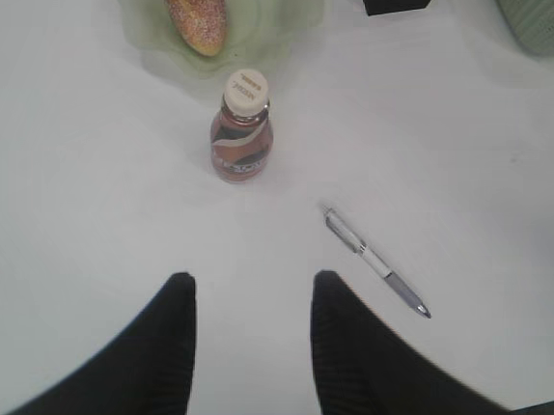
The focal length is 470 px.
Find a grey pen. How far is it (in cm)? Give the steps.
Location: (334, 221)
Edges: (323, 211), (429, 317)
Apparent size = sqrt((429 - 323)^2 + (317 - 211)^2) = 150 px
Physical size ≈ 14.2 cm
Depth = focal length * physical size / apparent size = 470 * 14.2 / 150 = 44.5 cm
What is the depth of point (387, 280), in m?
0.46
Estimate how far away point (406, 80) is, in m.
0.53
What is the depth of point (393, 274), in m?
0.46
